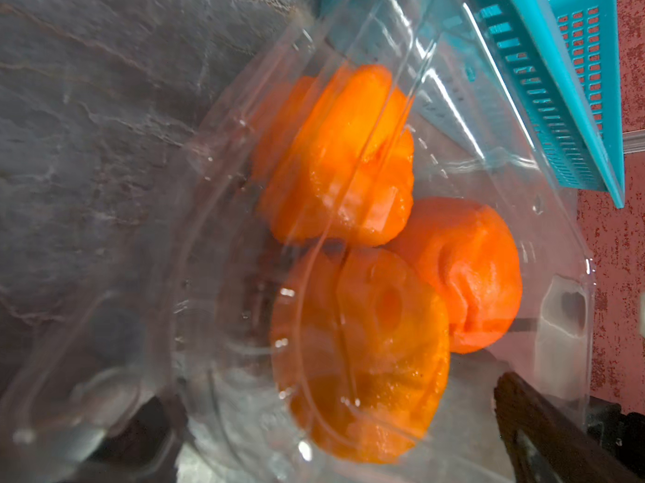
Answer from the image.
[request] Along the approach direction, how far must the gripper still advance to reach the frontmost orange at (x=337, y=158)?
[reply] 52 millimeters
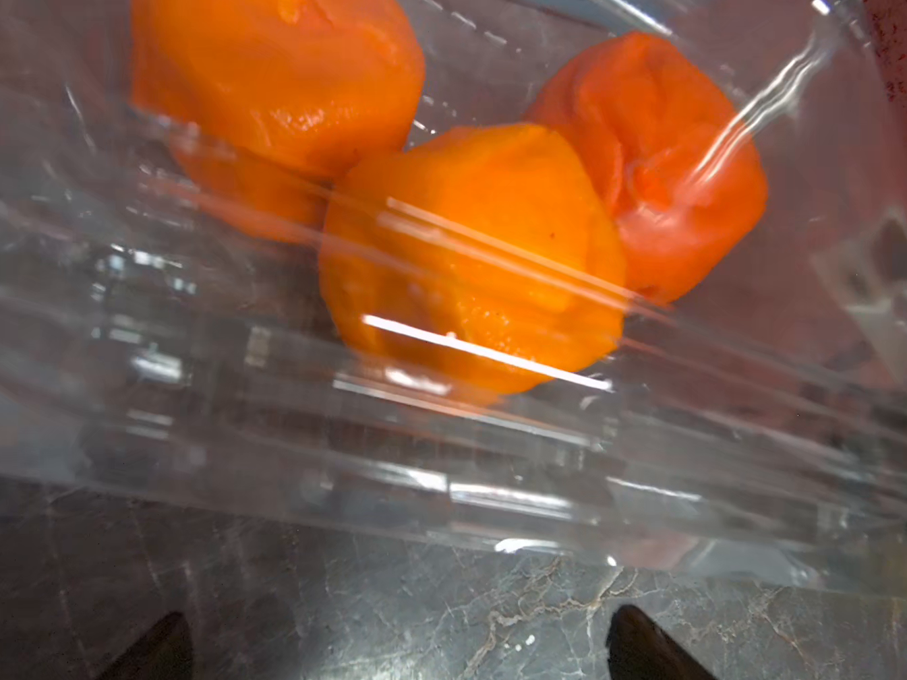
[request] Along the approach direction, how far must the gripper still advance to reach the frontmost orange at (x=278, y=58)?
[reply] 68 millimeters
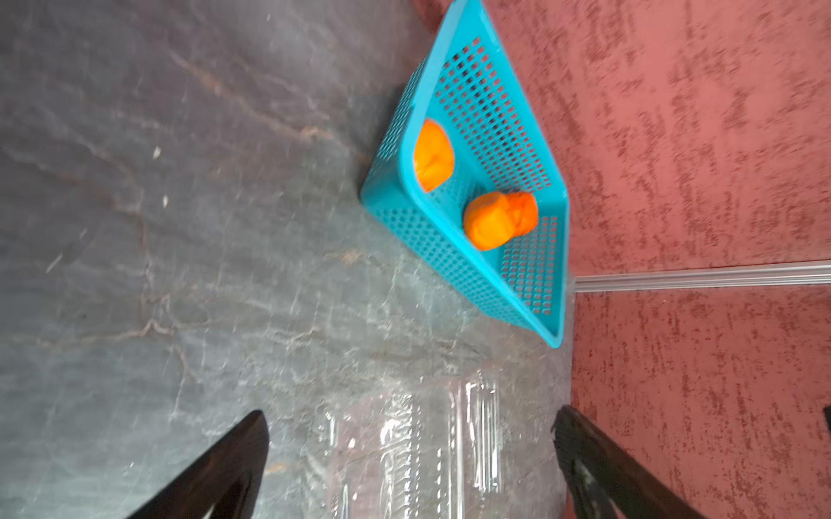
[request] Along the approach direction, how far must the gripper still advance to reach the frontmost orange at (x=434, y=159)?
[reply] 265 millimeters
